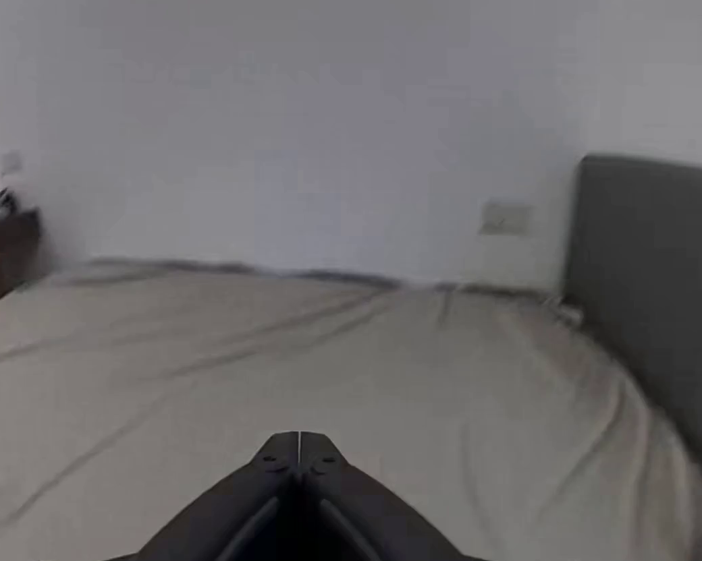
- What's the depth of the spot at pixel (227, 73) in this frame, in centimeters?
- 115.4 cm
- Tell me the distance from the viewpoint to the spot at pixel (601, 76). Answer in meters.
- 1.011 m
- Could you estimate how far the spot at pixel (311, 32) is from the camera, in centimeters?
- 109.2 cm
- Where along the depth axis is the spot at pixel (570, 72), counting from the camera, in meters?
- 1.058 m
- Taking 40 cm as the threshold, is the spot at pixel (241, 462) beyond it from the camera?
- yes
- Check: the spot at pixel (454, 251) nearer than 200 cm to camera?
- yes
